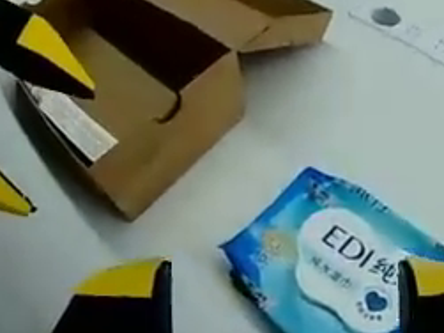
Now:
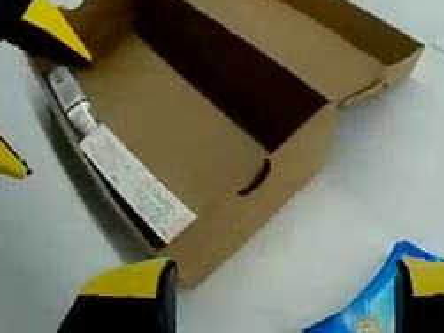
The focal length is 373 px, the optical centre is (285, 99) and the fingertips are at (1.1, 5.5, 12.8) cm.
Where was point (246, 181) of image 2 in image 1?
[162, 113]
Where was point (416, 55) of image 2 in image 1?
[322, 18]
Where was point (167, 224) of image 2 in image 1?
[99, 152]
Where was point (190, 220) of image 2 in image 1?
[112, 144]
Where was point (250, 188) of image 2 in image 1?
[165, 119]
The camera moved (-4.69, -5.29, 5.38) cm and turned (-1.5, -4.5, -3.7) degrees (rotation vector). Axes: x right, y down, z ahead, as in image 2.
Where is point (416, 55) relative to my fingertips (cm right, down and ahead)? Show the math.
In image 1: (322, 18)
Lens distortion: too large to triangulate
Depth ~ 34.0 cm
Right of the camera ~ 12.6 cm
Down from the camera ~ -4.2 cm
Offset = (right, down, depth) - fingertips = (12.6, -4.2, 34.0) - (1.1, 5.5, 12.8) = (11.5, -9.7, 21.2) cm
Between the fingers? no
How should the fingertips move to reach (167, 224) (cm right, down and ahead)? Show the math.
In image 1: (99, 152)
Lens distortion: large, but it mostly cancels out here
With the camera's turn undone = (99, 152) rotated by (1.5, 4.5, 3.7) degrees = (132, 130)
Parallax in y = 130 - 224 = -94 px
Pixels from centre = 130 - 99 = 31 px
Depth = (focal length * move down - pixels from centre * move ahead) / parallax = (373 * (-5.29) - 31 * 5.38) / (-94) = (-1973.17 - 166.78) / (-94) = -2139.95 / (-94) = 22.8 cm
Right of the camera ~ -7.8 cm
Down from the camera ~ 8.2 cm
Offset = (right, down, depth) - fingertips = (-7.8, 8.2, 22.8) - (1.1, 5.5, 12.8) = (-8.9, 2.7, 10.0) cm
Between the fingers? no
